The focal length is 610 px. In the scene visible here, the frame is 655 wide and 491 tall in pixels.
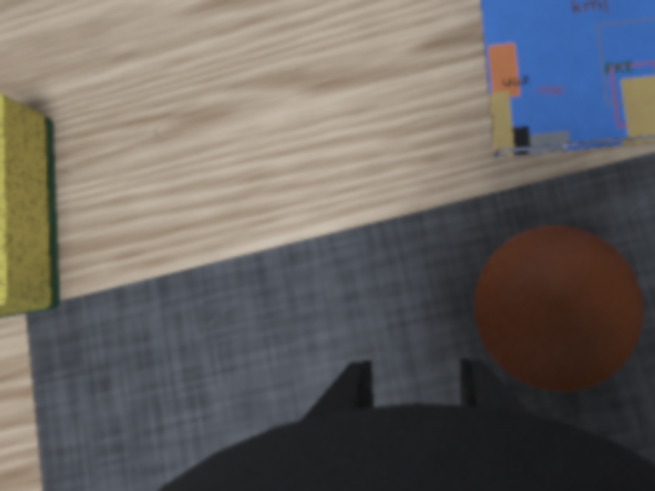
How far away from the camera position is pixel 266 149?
0.321 meters

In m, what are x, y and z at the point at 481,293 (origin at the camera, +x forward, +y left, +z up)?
(0.236, -0.061, -0.019)

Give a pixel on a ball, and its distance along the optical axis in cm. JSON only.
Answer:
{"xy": [558, 308], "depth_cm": 20.9}

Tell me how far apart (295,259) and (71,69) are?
0.170 m

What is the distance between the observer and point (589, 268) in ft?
0.694

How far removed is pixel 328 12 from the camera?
1.066 ft

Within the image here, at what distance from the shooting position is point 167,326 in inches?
12.47

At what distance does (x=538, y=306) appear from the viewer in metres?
0.212

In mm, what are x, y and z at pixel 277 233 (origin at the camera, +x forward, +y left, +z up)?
(313, 24, 6)

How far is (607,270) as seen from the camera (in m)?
0.213

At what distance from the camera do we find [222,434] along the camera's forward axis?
0.301 metres

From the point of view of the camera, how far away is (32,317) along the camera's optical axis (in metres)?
0.335
